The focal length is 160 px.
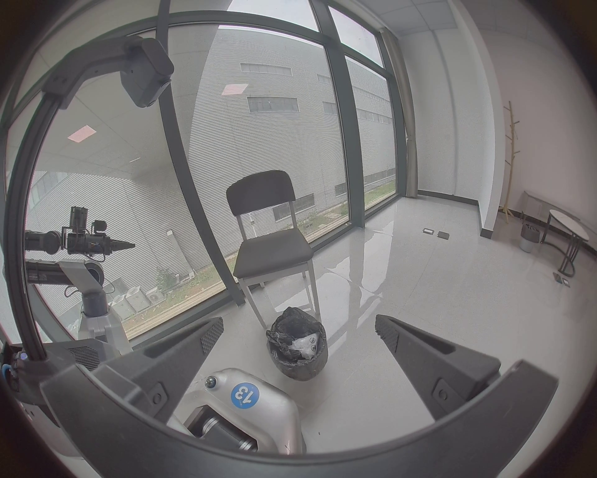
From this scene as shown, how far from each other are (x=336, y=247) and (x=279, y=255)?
904mm

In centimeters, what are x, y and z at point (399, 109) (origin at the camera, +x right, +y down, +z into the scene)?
(157.1, -202.0, 179.3)

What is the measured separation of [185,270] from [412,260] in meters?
1.665

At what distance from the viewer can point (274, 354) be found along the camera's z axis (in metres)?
0.505

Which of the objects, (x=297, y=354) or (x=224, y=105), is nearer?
(x=297, y=354)

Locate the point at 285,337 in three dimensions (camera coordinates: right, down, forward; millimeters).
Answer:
(-49, 366, 549)

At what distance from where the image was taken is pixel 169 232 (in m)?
0.804

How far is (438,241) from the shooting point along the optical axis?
4.031ft

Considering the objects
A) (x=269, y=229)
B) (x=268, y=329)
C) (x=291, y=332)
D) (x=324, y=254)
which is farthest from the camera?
(x=324, y=254)

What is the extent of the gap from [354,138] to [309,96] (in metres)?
0.572

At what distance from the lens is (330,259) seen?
1354 millimetres

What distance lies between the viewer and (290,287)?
45.15 inches

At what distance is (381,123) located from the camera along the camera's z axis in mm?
1777

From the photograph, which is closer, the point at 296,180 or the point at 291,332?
the point at 291,332

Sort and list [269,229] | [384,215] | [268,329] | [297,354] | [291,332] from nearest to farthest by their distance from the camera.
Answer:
[297,354] < [291,332] < [268,329] < [269,229] < [384,215]

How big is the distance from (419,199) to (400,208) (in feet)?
2.309

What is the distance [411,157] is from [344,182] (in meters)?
1.557

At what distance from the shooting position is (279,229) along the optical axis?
3.970 feet

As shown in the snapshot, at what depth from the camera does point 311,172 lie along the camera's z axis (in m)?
1.317

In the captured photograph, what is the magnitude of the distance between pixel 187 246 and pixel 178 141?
1.998ft

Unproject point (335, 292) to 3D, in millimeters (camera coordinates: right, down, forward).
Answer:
(246, 350, 1020)

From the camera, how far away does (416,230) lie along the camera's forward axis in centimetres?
146.9

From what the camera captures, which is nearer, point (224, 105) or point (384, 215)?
point (224, 105)
